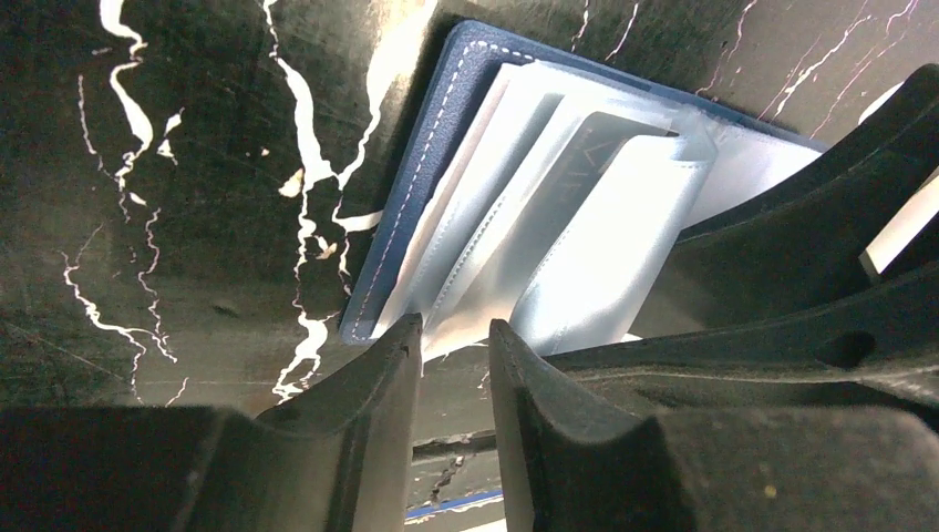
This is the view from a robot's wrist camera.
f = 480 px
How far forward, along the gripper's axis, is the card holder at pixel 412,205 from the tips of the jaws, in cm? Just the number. 1.3
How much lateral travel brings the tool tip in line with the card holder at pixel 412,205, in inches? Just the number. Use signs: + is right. -0.4
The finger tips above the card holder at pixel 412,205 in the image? no
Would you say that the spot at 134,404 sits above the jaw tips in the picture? no
